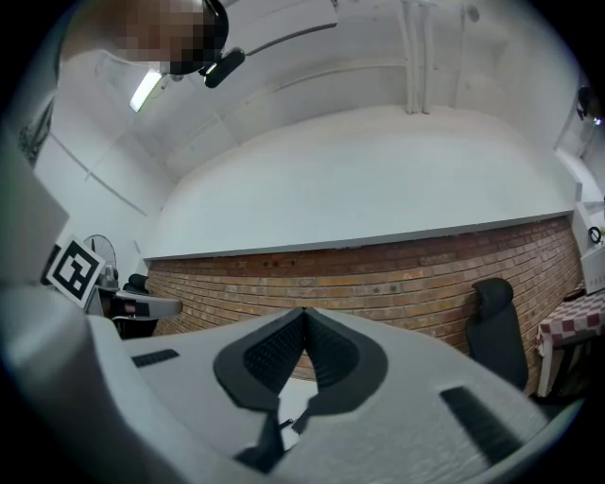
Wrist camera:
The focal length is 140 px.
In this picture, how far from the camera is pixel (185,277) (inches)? roughly 44 inches
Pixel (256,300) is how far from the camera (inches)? roughly 32 inches
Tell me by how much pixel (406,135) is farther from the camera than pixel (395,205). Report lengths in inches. roughly 8 inches
